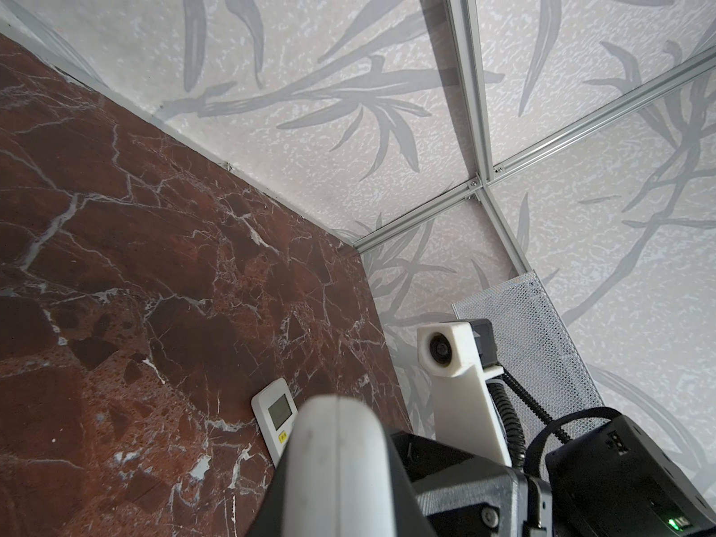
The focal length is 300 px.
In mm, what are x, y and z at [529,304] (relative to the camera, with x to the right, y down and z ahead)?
(381, 76, 694)

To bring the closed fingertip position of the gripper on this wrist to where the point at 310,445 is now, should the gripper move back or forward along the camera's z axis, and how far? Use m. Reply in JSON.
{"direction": "back", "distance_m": 0.027}

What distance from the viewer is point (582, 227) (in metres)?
0.710

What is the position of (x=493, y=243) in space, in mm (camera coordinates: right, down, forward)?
(341, -60, 782)

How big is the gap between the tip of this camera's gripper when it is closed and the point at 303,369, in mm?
373

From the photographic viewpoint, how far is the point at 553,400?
2.159ft

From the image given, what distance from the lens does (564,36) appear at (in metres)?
0.514

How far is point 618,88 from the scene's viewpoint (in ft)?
2.203

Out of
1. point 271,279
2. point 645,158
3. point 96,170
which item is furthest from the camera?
point 645,158

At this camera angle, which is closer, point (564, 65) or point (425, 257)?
point (564, 65)

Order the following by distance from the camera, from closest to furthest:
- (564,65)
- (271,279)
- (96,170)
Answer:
(96,170) → (271,279) → (564,65)

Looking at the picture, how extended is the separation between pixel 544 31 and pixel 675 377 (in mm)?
632

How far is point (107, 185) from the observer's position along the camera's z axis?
0.932 feet

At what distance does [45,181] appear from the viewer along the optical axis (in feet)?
0.781

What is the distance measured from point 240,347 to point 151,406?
0.116 m

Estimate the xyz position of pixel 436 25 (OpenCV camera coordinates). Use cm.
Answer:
(11.0, -32.0, 43.0)

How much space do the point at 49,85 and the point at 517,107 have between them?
72.7cm

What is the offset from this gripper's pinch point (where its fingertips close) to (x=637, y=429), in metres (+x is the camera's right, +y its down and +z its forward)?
(0.176, 0.042, 0.100)

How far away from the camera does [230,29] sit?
348 millimetres

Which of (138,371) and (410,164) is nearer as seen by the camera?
(138,371)

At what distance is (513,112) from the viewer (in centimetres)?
64.1

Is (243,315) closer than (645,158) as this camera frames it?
Yes

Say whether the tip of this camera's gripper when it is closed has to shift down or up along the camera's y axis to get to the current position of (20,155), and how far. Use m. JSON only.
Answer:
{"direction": "up", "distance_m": 0.136}

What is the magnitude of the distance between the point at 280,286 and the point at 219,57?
29.8cm

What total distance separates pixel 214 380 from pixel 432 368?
0.233 metres

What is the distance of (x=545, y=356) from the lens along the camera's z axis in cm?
67.8

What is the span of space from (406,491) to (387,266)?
83.2 centimetres
